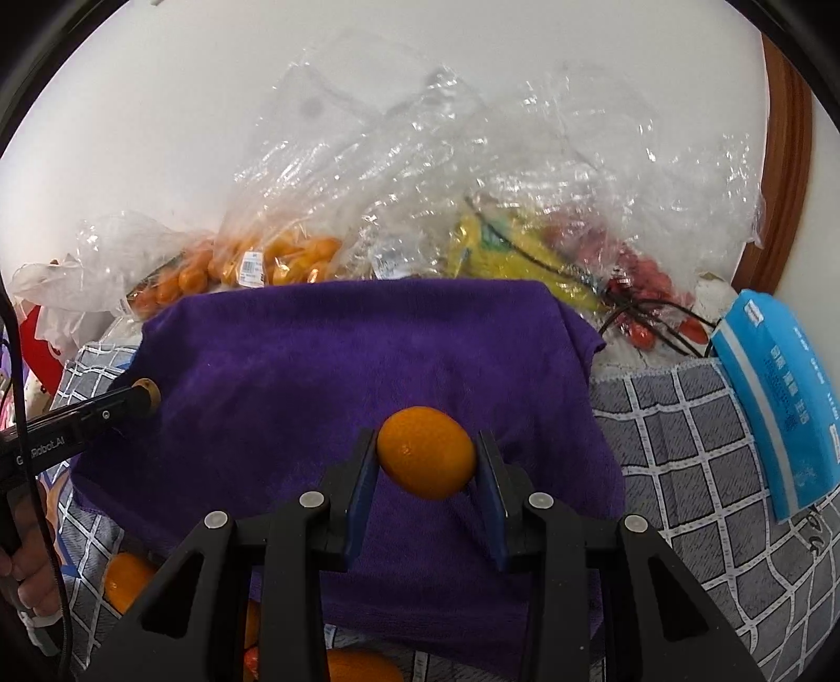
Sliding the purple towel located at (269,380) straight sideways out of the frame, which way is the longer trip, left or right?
right
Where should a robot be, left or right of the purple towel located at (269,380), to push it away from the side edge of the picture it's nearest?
left
